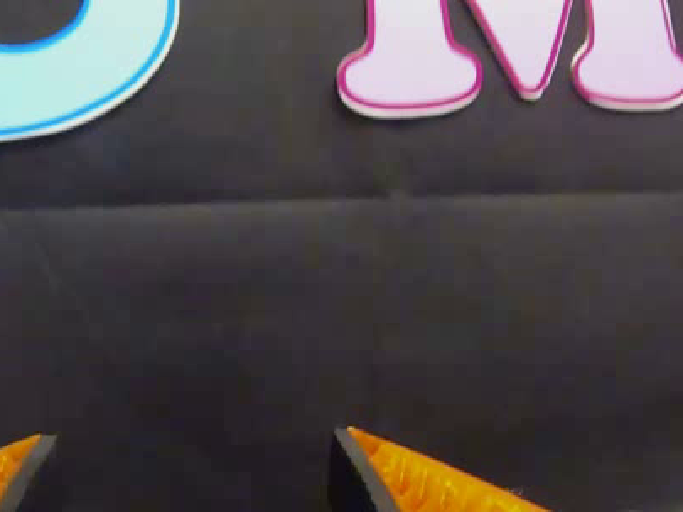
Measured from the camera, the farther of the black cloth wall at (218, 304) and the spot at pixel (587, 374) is the spot at pixel (587, 374).
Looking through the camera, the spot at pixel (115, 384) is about 42.8 centimeters away.
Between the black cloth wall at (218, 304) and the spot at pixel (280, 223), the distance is 8.7 centimeters.
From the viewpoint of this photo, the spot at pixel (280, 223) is 40.6 centimeters away.
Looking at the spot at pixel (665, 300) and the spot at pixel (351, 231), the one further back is the spot at pixel (665, 300).
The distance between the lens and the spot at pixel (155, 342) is 42.0 centimeters.
